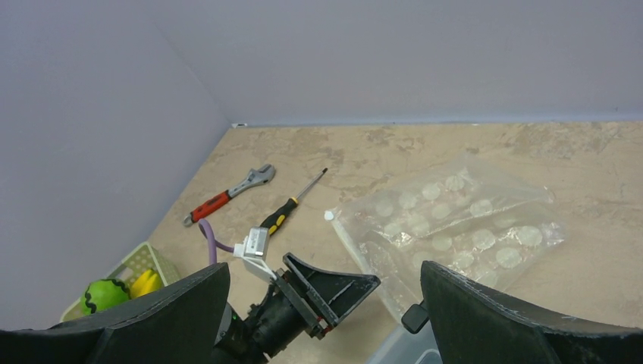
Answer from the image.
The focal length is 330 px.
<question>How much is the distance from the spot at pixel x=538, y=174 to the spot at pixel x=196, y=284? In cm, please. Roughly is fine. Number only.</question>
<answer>56</answer>
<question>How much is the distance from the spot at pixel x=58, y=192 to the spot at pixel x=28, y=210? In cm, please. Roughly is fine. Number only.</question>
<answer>6</answer>
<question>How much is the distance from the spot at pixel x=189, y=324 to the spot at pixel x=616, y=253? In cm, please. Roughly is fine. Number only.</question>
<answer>51</answer>
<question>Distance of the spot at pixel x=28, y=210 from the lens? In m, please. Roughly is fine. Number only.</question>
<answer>0.64</answer>
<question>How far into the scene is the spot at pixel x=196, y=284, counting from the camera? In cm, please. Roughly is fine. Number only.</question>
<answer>11</answer>
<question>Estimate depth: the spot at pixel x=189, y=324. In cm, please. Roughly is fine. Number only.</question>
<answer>10</answer>
